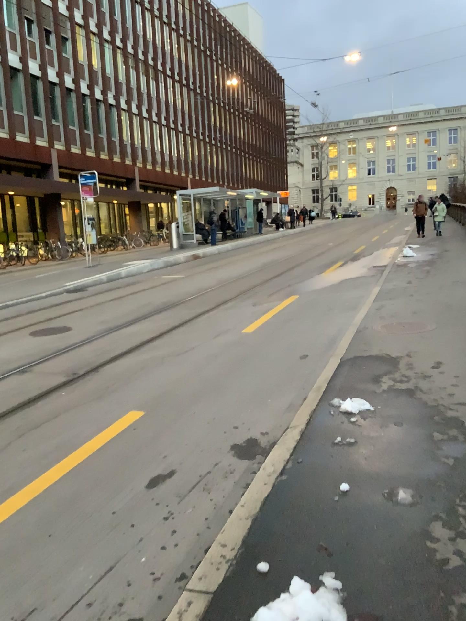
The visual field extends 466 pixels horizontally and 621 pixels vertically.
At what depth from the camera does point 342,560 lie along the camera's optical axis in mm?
2242

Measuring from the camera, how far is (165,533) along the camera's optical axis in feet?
8.88

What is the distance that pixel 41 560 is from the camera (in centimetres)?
259

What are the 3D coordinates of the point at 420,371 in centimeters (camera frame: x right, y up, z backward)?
(169, -61, -464)

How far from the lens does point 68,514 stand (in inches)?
118

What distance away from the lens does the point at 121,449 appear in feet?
12.4

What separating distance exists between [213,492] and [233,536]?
0.56 m

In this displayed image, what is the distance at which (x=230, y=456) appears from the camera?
11.6 feet

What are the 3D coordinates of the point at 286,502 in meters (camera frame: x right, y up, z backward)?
(0.29, -1.06, -2.75)

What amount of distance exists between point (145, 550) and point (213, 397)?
7.07 ft

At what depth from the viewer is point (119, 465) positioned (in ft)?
11.6

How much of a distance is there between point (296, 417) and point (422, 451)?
3.43 feet

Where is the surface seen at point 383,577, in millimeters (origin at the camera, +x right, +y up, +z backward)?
(621, -1121, -2119)

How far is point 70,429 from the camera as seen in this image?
13.8 feet

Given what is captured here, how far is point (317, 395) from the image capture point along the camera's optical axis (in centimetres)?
427

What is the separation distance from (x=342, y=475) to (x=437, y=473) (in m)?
0.51
